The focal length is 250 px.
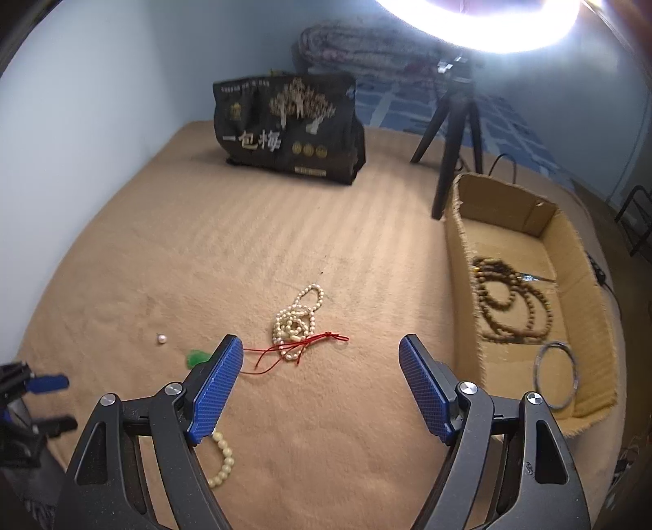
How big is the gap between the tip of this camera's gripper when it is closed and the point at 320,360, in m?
0.07

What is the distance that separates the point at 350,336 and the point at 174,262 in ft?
0.72

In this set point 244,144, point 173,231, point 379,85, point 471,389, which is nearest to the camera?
point 471,389

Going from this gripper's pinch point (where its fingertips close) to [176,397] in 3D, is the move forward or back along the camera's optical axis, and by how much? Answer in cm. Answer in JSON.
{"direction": "back", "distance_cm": 6.5}

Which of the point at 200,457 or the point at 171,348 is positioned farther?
the point at 171,348

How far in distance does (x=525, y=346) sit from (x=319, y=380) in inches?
7.71

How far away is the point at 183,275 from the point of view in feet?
0.83

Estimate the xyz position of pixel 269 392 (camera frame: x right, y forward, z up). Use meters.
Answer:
(-0.041, 0.181, -0.097)

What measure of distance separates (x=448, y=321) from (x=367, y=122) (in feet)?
1.54

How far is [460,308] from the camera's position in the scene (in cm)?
18.1

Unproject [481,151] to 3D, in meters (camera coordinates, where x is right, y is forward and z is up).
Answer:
(0.219, 0.263, 0.164)

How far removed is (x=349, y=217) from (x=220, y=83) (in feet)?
0.96

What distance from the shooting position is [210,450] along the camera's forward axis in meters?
0.15

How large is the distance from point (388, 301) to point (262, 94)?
0.31 meters

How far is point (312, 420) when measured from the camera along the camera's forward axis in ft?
0.55

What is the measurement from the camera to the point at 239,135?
335 mm

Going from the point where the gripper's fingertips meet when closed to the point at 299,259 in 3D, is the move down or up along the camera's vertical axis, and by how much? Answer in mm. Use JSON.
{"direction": "up", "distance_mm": 48}

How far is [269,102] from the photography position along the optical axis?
0.28 meters

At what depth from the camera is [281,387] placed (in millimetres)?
182

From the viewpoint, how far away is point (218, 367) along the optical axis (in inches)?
3.32

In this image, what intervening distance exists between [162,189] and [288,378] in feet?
1.28

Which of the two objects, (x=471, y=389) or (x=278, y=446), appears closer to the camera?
(x=471, y=389)

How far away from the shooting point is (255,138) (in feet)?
1.08

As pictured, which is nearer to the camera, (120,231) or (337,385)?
(337,385)

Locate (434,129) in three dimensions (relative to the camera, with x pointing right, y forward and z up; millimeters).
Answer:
(161, 289, 202)

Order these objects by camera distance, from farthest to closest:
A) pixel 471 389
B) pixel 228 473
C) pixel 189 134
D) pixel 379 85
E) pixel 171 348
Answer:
1. pixel 379 85
2. pixel 189 134
3. pixel 171 348
4. pixel 228 473
5. pixel 471 389

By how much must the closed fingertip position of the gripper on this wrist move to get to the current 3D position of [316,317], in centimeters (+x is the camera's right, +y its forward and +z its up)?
(-0.5, 8.8, -0.4)
